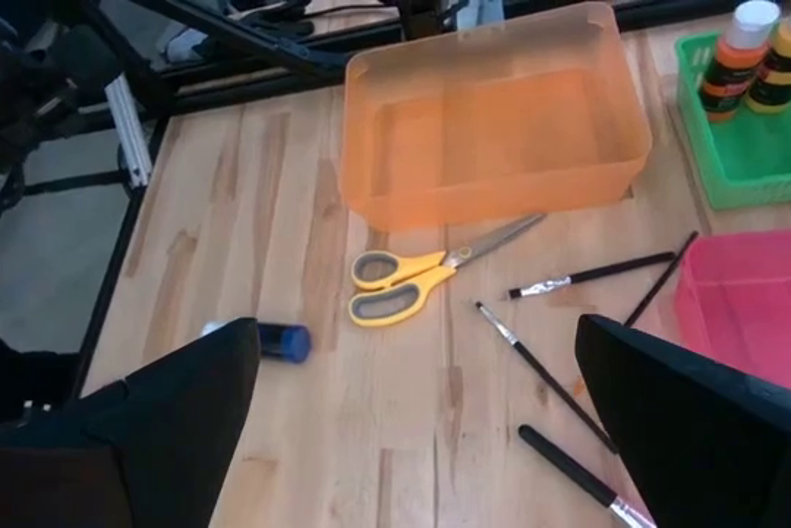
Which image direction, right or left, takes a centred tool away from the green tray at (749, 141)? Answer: Left.
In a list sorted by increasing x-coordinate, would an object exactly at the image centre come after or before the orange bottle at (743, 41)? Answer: Before.
